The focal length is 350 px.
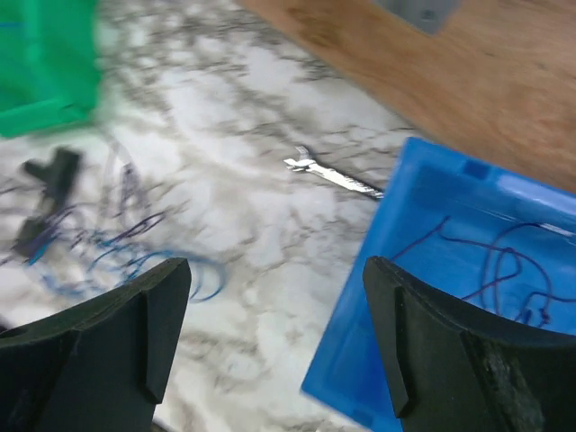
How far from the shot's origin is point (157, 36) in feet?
1.203

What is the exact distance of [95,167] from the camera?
0.383m

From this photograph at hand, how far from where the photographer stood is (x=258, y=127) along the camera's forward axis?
1.085 feet

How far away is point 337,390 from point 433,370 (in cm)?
13.3

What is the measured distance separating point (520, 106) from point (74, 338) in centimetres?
30.4

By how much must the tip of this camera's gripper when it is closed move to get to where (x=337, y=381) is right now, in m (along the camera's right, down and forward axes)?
(0.033, 0.073, 0.050)

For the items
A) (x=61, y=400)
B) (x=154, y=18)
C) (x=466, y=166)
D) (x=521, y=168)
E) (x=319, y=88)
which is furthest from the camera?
(x=154, y=18)

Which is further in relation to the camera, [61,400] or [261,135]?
[261,135]

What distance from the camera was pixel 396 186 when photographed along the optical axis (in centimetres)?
18.5

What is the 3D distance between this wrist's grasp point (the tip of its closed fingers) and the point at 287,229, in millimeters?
170

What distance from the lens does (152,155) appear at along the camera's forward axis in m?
0.363

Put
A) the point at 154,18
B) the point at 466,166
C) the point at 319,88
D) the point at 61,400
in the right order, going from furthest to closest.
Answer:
the point at 154,18, the point at 319,88, the point at 466,166, the point at 61,400

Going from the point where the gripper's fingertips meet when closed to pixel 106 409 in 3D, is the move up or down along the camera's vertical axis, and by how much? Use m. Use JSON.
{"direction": "down", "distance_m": 0.025}

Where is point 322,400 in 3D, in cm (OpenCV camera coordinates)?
(1.8, 10.3, 19.8)

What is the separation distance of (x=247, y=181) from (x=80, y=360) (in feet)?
0.880

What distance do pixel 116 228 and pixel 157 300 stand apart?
0.979ft

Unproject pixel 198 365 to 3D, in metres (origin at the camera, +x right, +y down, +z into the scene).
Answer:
(-0.089, 0.143, 0.340)

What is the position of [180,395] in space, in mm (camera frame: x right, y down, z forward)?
(-108, 174, 344)

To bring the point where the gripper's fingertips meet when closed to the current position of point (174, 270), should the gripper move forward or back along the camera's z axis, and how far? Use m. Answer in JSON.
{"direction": "back", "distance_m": 0.024}

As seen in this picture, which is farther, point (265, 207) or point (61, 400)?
point (265, 207)

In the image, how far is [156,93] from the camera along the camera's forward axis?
36.5cm

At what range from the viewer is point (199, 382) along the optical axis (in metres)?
0.339

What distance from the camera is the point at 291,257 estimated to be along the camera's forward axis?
317 millimetres

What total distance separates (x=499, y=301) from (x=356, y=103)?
19.5 centimetres

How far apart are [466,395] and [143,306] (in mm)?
83

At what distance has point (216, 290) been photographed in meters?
0.337

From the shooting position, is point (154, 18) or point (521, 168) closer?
point (521, 168)
